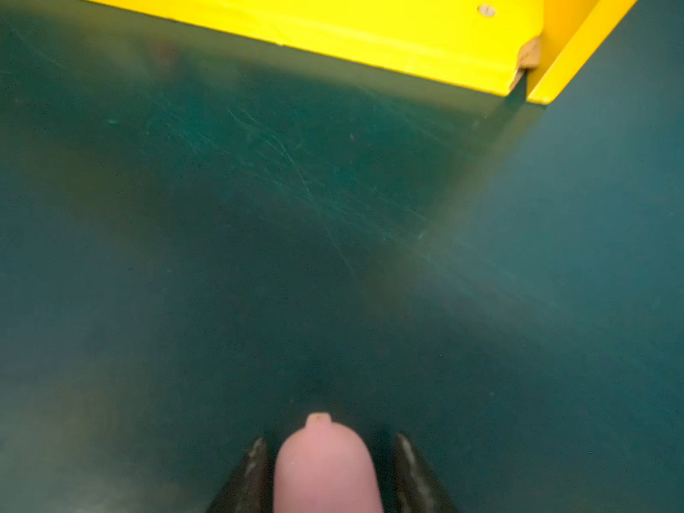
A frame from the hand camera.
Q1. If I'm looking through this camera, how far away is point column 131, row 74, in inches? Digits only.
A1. 5.4

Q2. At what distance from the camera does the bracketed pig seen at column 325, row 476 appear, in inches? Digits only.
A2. 2.8

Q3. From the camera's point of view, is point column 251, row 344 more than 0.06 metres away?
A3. yes

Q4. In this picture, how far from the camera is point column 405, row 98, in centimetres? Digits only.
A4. 14.6

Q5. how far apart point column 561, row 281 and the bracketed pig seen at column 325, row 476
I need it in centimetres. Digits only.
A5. 11.4

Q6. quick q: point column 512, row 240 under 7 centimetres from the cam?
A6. no

